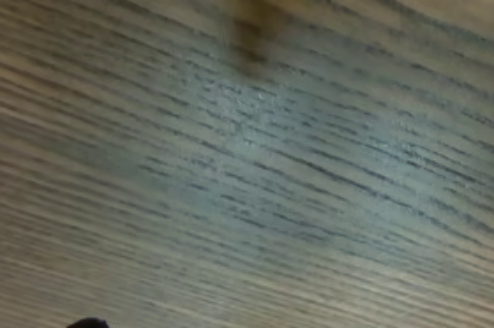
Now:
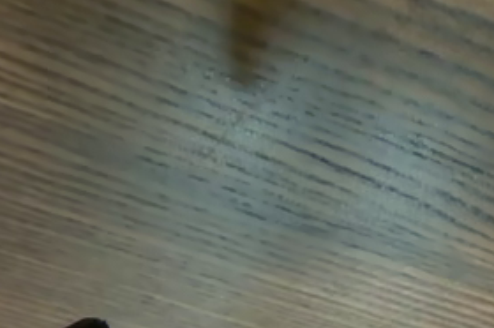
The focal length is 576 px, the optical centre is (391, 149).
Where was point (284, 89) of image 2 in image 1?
[282, 100]
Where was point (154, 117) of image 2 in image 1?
[156, 128]
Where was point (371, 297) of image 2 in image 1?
[367, 302]
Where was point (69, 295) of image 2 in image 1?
[71, 301]
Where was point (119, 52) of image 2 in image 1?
[122, 65]
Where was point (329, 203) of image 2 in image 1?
[325, 211]
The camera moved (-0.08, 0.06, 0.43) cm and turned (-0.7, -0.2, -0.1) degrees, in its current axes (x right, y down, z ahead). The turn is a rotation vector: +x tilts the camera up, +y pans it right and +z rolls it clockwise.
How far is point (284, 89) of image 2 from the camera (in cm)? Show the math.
In image 1: (282, 100)
Lens distortion: small
Corrected for the turn = (282, 100) rotated by (0.7, 0.2, 0.1) degrees = (284, 93)
Disparity in y = 93 - 89 = 4 px, too small to triangulate
Estimated depth ≈ 12.0 cm
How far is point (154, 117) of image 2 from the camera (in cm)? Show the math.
In image 1: (156, 128)
Lens distortion: small
Corrected for the turn = (156, 128) rotated by (0.7, 0.2, 0.1) degrees = (158, 121)
Disparity in x = 158 - 154 = 4 px, too small to triangulate
Estimated depth ≈ 12.6 cm
